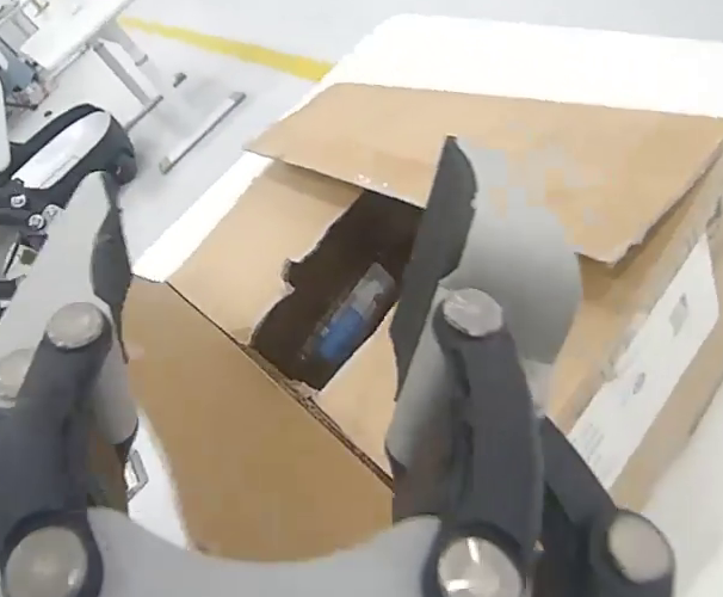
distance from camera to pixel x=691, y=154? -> 280 millimetres
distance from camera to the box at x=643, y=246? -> 275 millimetres
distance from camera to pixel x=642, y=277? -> 270 millimetres
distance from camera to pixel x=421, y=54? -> 734 millimetres
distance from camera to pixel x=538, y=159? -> 321 millimetres
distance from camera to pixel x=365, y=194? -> 396 millimetres
